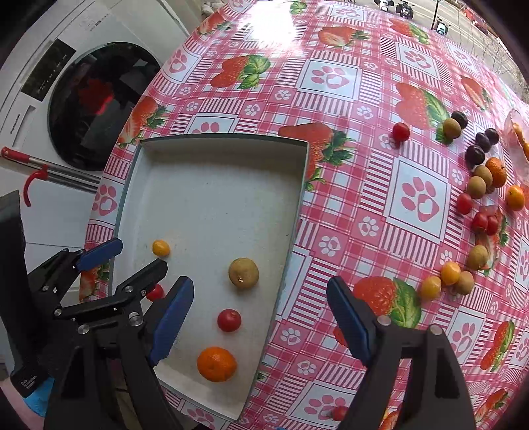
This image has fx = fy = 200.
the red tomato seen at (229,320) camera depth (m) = 0.170
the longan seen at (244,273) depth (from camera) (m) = 0.165
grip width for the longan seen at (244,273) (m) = 0.026
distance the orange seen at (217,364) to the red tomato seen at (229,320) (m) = 0.048
